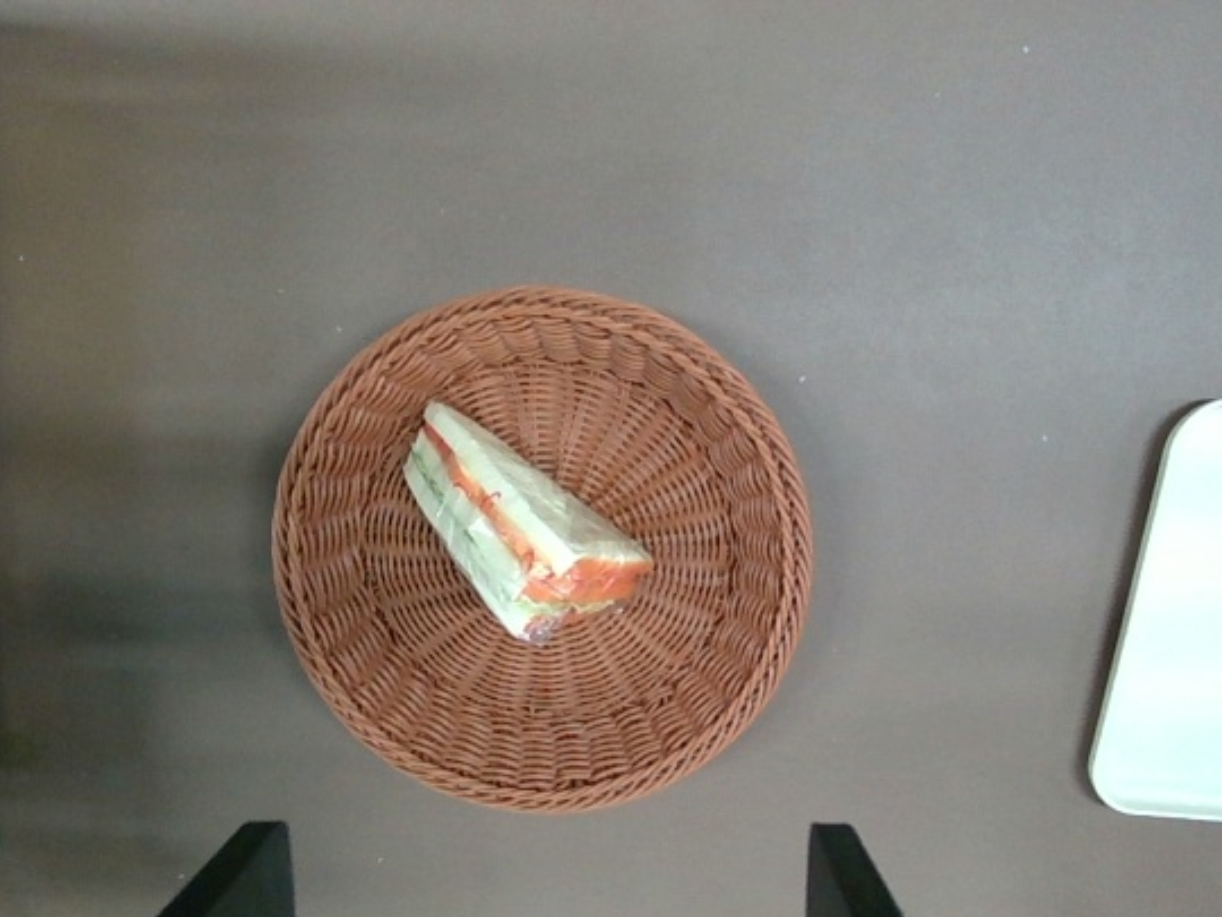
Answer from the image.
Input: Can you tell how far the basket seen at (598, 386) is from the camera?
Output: approximately 49.4 cm
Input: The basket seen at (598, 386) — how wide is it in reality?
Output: approximately 29.2 cm
